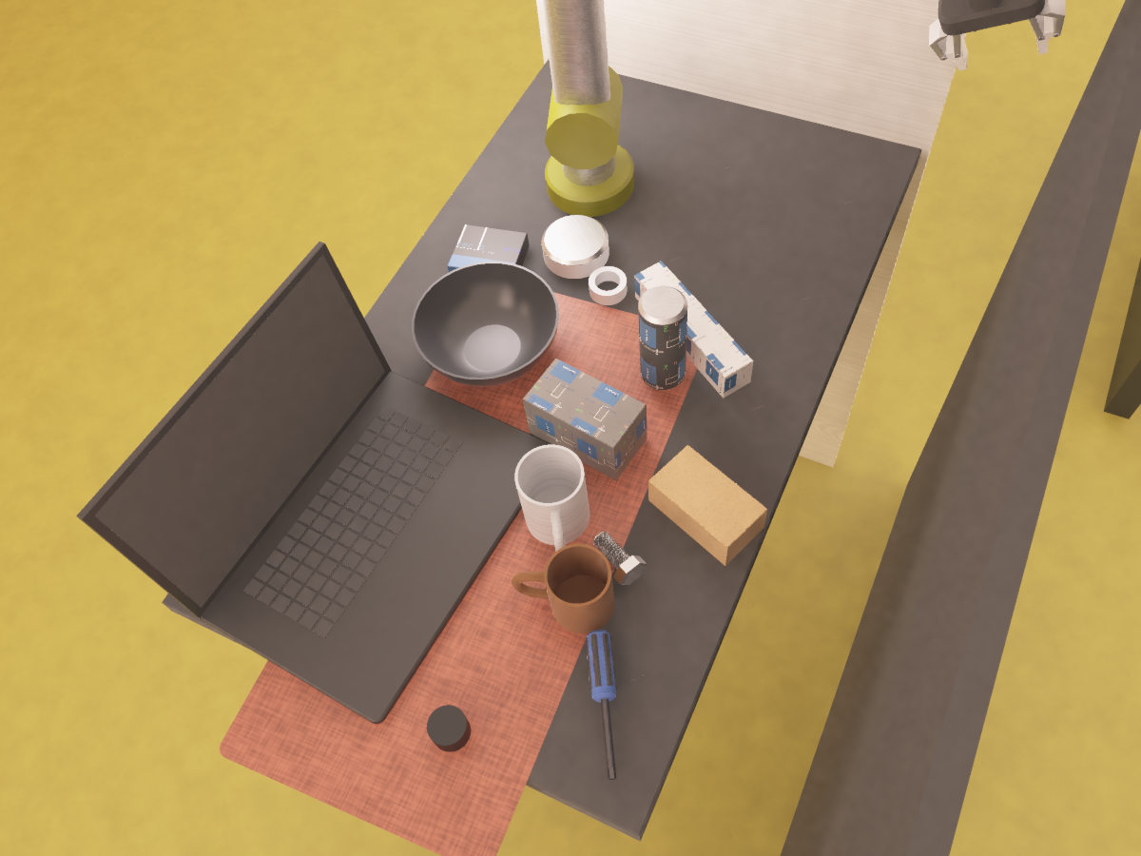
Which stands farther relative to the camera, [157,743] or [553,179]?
[157,743]

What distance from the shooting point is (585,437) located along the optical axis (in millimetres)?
1049

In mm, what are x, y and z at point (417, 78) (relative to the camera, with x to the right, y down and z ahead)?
(-442, -1012, 2824)

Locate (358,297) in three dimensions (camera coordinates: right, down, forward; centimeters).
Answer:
(-52.2, -32.3, 240.8)

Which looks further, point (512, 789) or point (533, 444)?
point (533, 444)

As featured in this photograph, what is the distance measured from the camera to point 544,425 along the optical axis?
42.86 inches

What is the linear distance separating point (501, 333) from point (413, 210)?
1.454m

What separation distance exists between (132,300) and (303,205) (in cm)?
49.5

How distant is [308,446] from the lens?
1.090 meters

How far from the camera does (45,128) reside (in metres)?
2.840

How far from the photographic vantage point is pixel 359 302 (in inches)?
94.43

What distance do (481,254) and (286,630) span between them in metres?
0.523

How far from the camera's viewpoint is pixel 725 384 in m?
1.111

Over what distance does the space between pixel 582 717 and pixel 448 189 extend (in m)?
1.892

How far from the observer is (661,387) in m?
1.137

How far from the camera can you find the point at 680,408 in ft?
3.713

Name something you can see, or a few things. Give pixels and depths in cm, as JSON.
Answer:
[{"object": "bolt", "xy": [620, 559], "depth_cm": 101.4}]

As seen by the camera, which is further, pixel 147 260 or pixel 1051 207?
pixel 147 260
